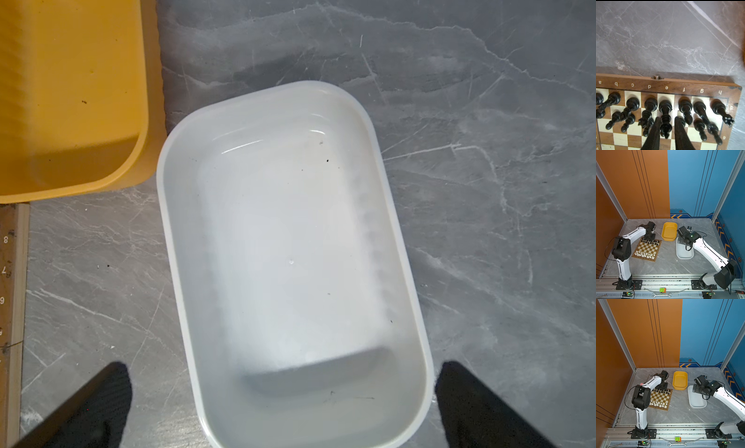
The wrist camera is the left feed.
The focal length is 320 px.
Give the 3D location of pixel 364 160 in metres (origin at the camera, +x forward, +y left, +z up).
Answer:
(0.247, -0.051, 0.047)

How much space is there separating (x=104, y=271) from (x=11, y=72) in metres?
0.20

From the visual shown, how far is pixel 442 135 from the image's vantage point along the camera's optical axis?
0.29 metres

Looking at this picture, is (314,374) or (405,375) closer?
(405,375)

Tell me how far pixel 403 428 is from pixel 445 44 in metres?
0.30

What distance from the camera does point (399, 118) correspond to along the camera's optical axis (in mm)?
292

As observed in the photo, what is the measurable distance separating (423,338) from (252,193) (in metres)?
0.17

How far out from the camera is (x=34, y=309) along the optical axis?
293 mm

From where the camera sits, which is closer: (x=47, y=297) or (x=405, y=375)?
(x=405, y=375)

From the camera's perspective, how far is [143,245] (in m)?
0.29

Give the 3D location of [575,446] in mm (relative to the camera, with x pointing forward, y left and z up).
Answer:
(287, -225, -168)

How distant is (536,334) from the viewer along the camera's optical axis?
0.29 meters

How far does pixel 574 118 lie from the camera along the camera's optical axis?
29.0cm

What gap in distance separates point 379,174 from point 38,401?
1.162 feet

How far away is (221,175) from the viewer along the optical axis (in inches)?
11.34

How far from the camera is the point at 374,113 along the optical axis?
0.29 meters

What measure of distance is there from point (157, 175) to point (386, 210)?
16.6 cm

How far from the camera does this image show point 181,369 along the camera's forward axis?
291mm

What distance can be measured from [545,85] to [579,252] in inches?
5.50

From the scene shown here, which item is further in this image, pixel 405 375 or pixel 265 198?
pixel 265 198

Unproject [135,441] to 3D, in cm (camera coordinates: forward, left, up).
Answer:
(29.1, 14.5, -17.9)
